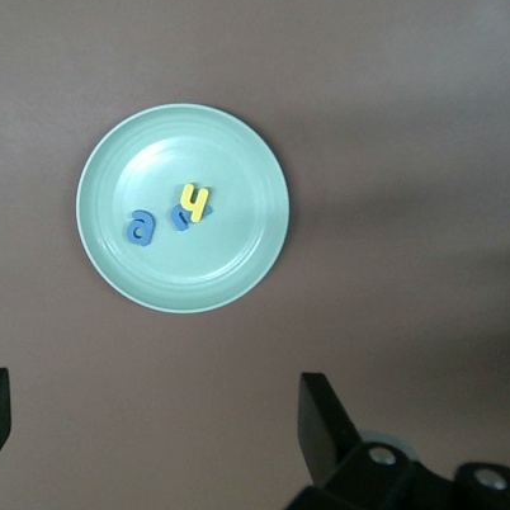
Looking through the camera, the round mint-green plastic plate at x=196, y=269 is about 19.3 inches away.
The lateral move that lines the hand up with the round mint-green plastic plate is 0.7 inches right.
